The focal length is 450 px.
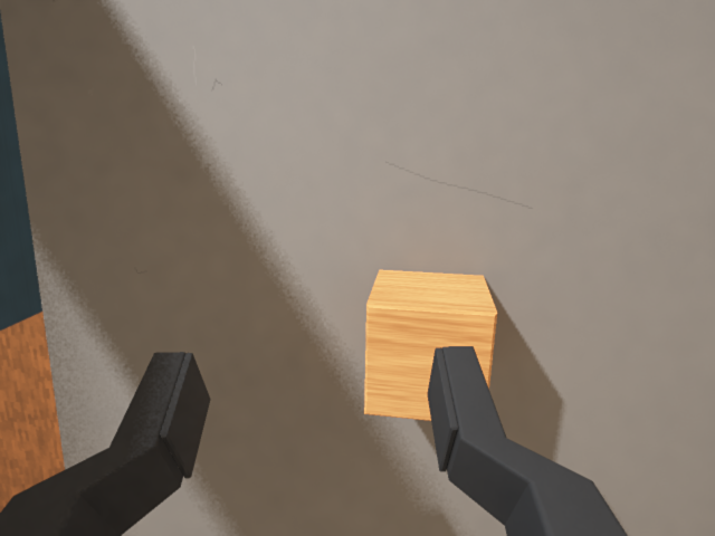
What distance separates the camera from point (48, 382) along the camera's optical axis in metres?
1.025

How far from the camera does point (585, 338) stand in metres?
0.194

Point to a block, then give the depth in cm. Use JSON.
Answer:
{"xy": [413, 334], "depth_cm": 15.8}

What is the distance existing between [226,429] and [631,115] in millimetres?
231

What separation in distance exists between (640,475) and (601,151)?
14.8 cm

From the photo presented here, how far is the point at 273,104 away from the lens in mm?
187

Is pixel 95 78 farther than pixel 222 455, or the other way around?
pixel 222 455

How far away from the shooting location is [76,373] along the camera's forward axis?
9.50 inches

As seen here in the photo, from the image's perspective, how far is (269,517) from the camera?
9.80 inches

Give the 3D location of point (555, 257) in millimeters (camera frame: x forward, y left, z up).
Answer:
(187, -82, 4)

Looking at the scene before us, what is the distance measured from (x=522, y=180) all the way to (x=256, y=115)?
112 millimetres

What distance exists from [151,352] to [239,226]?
8.4cm

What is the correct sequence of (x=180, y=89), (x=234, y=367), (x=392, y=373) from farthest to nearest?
(x=234, y=367)
(x=180, y=89)
(x=392, y=373)

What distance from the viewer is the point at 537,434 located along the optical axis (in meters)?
0.210

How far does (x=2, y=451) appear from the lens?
1.107m

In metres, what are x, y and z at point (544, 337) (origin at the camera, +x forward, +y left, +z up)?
(0.197, -0.081, -0.030)

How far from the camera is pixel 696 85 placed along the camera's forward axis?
16.3 centimetres

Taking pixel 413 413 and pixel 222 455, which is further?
pixel 222 455
